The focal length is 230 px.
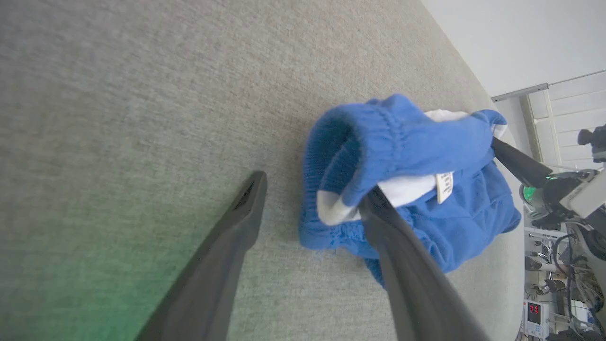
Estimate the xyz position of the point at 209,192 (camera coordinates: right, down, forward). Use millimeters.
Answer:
(-33, 11, 84)

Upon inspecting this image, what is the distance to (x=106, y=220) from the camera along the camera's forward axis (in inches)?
2.64

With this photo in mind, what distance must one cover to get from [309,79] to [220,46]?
1.69 inches

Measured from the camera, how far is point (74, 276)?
0.063m

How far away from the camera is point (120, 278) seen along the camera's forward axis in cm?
6.9

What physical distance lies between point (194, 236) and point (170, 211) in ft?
0.039

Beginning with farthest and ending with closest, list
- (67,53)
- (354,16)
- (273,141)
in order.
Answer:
1. (354,16)
2. (273,141)
3. (67,53)

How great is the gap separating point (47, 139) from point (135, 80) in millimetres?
29

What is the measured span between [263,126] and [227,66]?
2.7cm

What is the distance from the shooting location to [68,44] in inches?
2.50

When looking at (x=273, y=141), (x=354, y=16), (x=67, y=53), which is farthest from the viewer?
(x=354, y=16)

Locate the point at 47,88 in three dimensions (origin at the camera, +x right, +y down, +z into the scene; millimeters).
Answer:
(-71, -20, 60)

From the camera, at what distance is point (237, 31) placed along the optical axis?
92 mm

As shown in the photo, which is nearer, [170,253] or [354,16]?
[170,253]

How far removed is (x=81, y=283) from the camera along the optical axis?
0.063 meters

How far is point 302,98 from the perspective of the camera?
0.357 feet

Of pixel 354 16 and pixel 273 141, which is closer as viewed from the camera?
pixel 273 141

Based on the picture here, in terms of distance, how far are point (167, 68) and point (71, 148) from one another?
0.037m

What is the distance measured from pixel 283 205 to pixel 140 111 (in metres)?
0.064

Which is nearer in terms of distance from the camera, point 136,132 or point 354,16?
point 136,132

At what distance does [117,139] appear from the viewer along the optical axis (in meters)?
0.069

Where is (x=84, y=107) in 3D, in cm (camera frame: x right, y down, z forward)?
(-6.3, -1.6, 6.5)

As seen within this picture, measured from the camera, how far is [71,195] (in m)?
0.063
